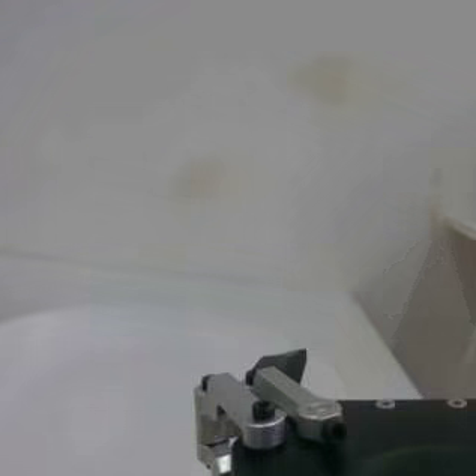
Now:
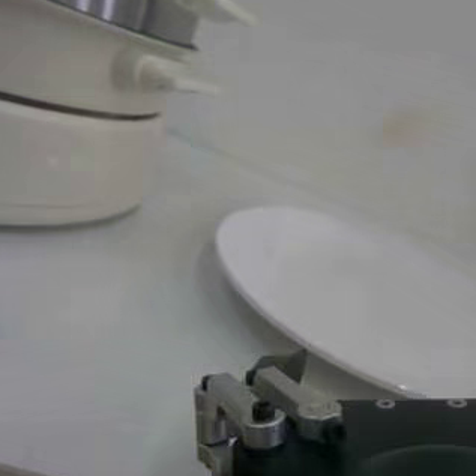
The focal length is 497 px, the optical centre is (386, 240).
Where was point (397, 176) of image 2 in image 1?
[205, 229]
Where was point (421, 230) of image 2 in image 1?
[247, 278]
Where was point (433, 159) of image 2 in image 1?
[239, 203]
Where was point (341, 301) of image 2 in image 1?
[100, 413]
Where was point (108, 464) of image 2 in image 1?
out of view
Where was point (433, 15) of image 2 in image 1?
[196, 56]
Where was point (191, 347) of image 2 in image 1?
out of view
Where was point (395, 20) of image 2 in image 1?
[156, 68]
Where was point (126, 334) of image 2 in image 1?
out of view
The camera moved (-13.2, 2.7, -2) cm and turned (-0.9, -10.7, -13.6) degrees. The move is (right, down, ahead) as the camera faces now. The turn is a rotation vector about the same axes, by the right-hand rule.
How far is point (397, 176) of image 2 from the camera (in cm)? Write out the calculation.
Same point in image 1: (205, 229)
Lens distortion: small
Corrected for the turn = (205, 229) rotated by (0.9, 10.7, 13.6) degrees = (312, 192)
Disparity in x = 312 - 397 = -85 px
Pixels from centre = 312 - 386 = -74 px
Depth = (focal length * move right - pixels from centre * move ahead) / disparity = (497 * (-13.2) - (-74) * (-2)) / (-85) = (-6560.4 - 148) / (-85) = -6708.4 / (-85) = 78.9 cm
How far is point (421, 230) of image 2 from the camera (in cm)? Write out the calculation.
Same point in image 1: (247, 278)
Lens distortion: small
Corrected for the turn = (247, 278) rotated by (0.9, 10.7, 13.6) degrees = (339, 247)
Disparity in x = 339 - 421 = -82 px
Pixels from centre = 339 - 386 = -47 px
Depth = (focal length * move right - pixels from centre * move ahead) / disparity = (497 * (-13.2) - (-47) * (-2)) / (-82) = (-6560.4 - 94) / (-82) = -6654.4 / (-82) = 81.2 cm
